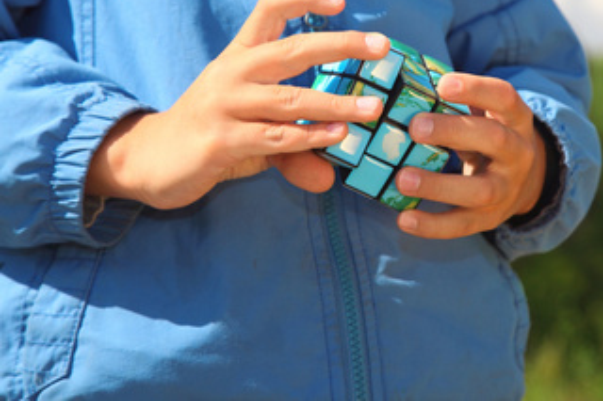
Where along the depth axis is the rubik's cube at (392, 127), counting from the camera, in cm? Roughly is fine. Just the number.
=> 58
